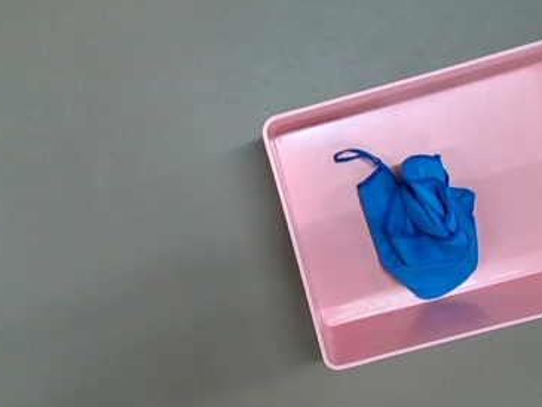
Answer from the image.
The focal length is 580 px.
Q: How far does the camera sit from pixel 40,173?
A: 23.9 inches
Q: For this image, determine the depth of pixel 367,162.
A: 24.0 inches
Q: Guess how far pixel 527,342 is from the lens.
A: 24.8 inches
